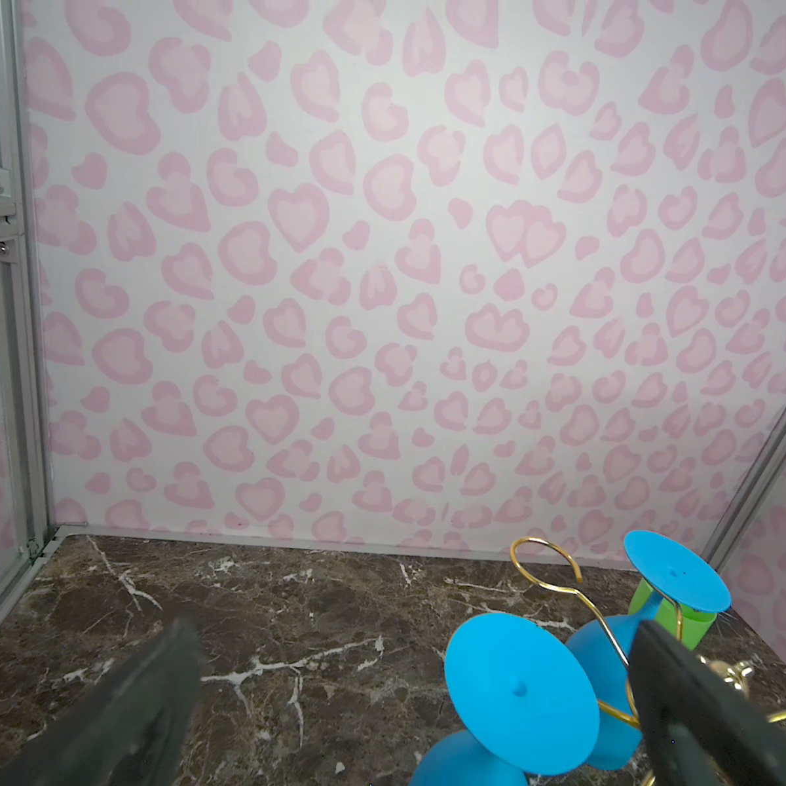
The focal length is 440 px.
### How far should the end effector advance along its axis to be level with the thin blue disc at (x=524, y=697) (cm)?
approximately 6.8cm

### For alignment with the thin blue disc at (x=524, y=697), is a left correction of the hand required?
no

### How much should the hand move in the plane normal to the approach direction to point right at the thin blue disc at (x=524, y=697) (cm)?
5.9cm right / 13.4cm down

